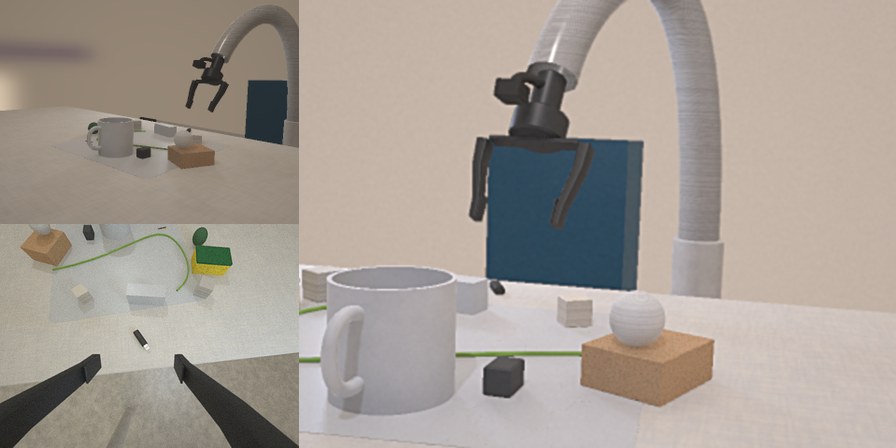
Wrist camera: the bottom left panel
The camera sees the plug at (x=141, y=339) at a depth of 0.225 m.
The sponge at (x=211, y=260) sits 0.256 m from the camera.
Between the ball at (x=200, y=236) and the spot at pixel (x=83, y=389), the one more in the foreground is the ball at (x=200, y=236).
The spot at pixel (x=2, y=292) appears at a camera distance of 0.261 m.
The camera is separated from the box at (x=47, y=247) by 0.260 m.
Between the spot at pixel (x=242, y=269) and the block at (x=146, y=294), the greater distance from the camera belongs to the spot at pixel (x=242, y=269).
